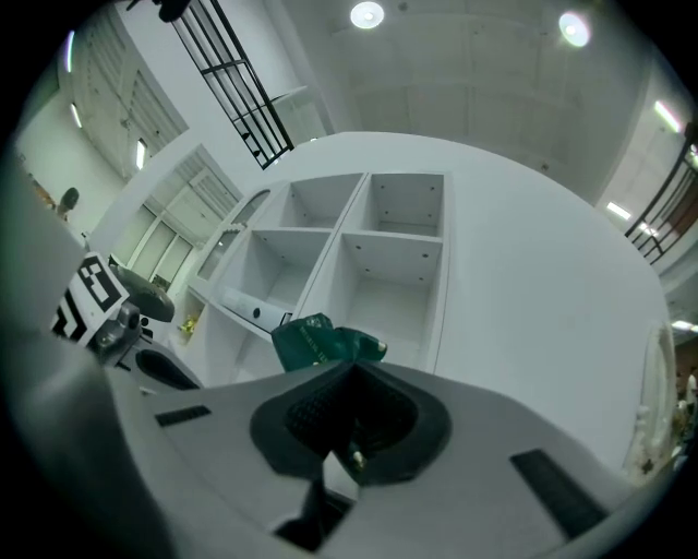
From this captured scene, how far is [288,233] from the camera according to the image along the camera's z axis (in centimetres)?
53.0

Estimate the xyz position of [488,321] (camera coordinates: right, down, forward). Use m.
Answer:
(0.424, 0.137, 0.419)

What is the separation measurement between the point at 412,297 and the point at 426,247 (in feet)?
0.741

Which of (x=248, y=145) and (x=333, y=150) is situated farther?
(x=248, y=145)

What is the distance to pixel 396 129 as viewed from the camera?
2463mm

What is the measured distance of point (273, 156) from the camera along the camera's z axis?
201.8 centimetres

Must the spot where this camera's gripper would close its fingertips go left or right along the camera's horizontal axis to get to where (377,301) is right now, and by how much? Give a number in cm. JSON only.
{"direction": "right", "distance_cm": 9.8}

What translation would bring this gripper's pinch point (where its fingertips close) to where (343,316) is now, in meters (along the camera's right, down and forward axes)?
(-0.022, 0.072, 0.419)

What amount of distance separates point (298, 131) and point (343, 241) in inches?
147.04

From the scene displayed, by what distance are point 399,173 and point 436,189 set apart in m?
0.145

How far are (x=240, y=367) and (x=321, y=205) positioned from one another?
852 mm

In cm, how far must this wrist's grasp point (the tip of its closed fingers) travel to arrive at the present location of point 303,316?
26.9

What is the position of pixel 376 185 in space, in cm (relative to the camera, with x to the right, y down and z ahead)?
(9.6, -35.9, 58.7)

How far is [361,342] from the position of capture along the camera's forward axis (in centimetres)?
11.7

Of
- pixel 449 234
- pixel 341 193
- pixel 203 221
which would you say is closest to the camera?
pixel 449 234

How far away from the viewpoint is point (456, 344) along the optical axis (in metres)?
0.424

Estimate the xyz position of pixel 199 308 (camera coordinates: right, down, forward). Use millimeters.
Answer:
(-708, 143, 595)

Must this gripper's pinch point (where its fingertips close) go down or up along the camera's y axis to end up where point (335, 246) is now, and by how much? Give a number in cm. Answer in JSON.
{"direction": "up", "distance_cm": 13.5}

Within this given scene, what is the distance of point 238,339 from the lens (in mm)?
601

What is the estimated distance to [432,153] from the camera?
95.8 cm

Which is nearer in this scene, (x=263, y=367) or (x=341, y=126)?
(x=263, y=367)

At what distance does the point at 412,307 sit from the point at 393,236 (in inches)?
10.52

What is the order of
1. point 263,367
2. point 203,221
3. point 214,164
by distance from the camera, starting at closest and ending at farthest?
point 263,367, point 214,164, point 203,221

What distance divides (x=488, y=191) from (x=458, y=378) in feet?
2.910

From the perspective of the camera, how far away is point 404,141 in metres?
1.181

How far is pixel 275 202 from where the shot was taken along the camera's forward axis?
0.678m

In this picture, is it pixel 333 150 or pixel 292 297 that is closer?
pixel 292 297
